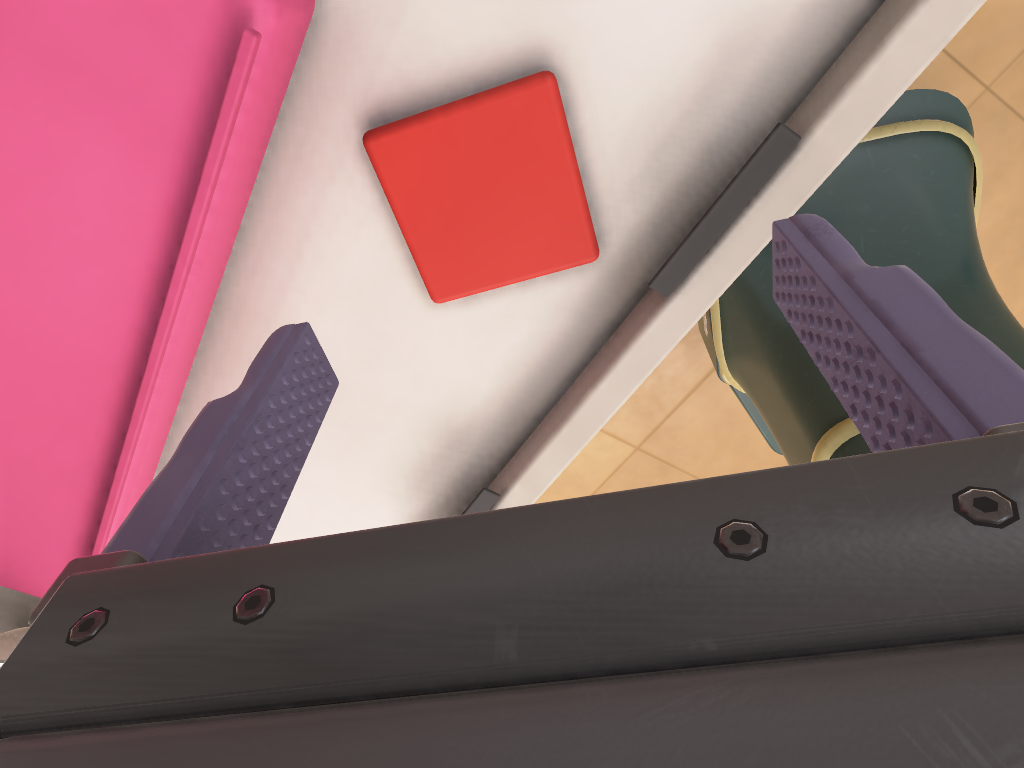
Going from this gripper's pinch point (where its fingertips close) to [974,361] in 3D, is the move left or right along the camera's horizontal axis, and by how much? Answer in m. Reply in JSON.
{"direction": "right", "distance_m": 0.059}

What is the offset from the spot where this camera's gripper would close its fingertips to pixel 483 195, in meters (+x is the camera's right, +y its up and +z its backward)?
(-0.017, 0.054, -0.087)

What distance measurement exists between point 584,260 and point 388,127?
0.297 ft

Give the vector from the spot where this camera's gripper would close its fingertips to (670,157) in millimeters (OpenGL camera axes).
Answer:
(55, 68, -85)

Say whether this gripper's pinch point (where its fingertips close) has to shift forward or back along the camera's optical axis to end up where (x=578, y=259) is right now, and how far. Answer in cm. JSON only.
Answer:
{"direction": "forward", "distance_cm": 10.2}

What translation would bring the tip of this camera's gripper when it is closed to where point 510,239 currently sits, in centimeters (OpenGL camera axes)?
(-0.6, 4.0, -9.8)

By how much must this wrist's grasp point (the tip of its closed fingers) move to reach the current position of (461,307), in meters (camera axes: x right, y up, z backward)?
(-0.028, 0.016, -0.126)

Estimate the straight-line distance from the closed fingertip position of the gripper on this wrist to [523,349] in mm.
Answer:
138

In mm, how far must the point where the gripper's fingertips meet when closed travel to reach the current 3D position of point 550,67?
116

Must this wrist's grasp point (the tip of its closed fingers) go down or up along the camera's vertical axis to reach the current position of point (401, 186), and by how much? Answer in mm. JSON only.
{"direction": "up", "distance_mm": 58}

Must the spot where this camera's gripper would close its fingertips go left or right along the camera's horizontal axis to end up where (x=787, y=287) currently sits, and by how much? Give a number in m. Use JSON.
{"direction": "right", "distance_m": 0.053}

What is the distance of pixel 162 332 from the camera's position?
22.1 centimetres

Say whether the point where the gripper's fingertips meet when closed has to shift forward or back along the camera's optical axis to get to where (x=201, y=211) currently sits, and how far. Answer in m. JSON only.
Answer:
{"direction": "forward", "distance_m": 0.043}

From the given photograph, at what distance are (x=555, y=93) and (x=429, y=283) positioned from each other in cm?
9.0

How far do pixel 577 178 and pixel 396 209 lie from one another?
7.1cm

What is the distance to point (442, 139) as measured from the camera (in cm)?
22.7

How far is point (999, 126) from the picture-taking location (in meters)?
1.015

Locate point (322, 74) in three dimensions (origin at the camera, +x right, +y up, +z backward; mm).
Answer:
(-68, 111, -223)

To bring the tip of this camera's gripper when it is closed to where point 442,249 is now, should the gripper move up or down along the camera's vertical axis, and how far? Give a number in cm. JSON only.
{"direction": "up", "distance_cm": 3.7}

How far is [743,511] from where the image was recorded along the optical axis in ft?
0.198
